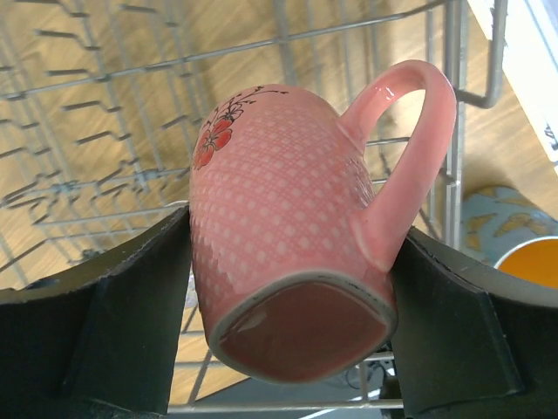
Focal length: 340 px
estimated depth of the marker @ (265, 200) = marker not visible
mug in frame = yes
